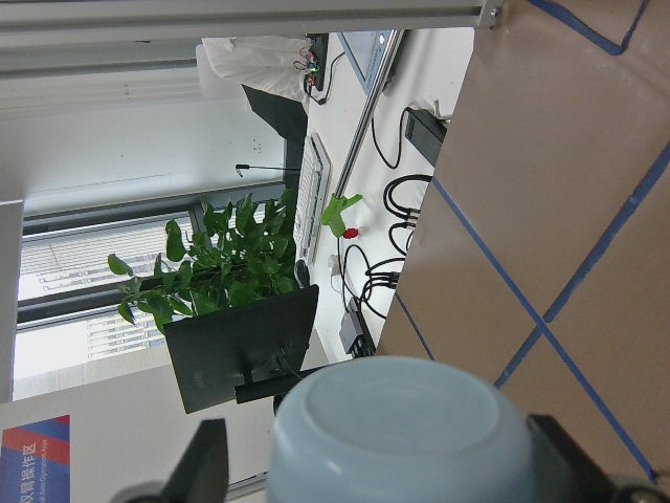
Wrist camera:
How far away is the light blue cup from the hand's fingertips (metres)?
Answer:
0.058 meters in a straight line.
